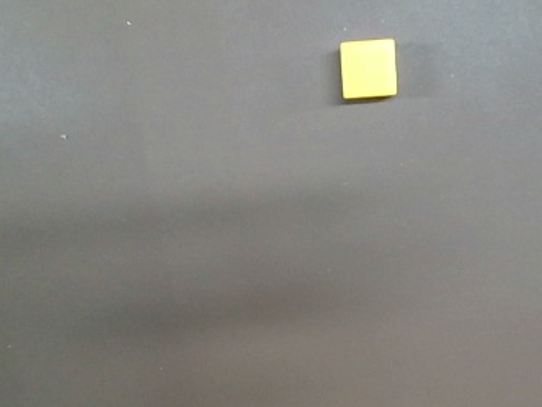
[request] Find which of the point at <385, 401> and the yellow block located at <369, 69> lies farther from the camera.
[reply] the point at <385, 401>
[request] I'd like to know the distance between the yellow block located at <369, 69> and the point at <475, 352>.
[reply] 32.4 centimetres
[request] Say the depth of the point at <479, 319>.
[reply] 61.5 centimetres
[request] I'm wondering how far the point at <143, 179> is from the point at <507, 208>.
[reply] 38.1 centimetres
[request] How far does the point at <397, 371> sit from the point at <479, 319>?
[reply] 10.9 centimetres
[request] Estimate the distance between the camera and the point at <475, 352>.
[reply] 62.2 centimetres
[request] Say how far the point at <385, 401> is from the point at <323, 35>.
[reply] 40.0 centimetres
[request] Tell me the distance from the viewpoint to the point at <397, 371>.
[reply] 64.1 centimetres
